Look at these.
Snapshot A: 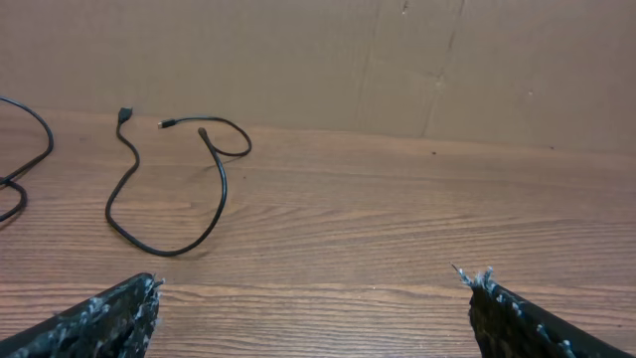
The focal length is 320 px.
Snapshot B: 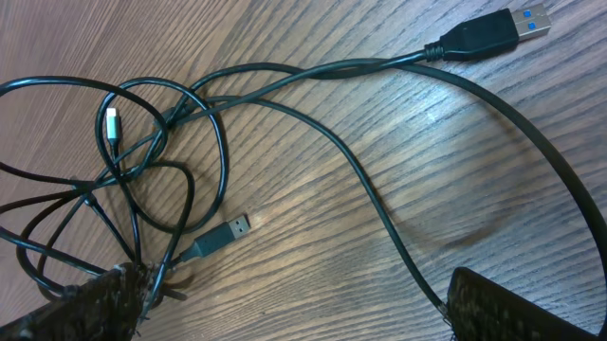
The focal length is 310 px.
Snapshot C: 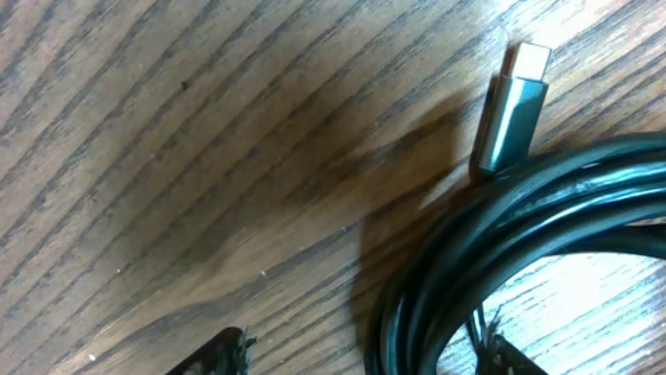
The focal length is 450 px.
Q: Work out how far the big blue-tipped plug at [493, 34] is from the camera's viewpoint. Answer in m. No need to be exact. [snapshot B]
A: It's 0.13 m away.
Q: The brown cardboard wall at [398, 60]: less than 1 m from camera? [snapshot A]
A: yep
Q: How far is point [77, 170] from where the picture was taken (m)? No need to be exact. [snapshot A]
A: Around 0.41 m.
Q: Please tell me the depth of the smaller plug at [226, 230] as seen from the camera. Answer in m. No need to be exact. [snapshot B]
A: 0.23 m.
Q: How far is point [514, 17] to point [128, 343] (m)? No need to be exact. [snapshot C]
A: My estimate is 0.13 m.
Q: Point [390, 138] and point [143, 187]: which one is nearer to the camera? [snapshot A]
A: Closer: point [143, 187]
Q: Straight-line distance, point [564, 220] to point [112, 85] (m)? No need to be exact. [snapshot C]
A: Somewhere around 0.10 m.
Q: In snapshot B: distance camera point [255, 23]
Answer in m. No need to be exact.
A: Approximately 0.20 m.
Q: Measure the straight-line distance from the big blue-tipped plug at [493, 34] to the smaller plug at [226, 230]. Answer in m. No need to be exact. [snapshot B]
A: They're about 0.20 m apart.
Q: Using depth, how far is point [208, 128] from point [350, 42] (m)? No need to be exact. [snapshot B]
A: That's roughly 0.12 m.
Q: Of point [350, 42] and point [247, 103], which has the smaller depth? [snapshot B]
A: Point [350, 42] is closer.
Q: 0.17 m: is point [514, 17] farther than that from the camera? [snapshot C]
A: nope
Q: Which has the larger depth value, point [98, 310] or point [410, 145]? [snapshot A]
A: Point [410, 145] is the farther one.
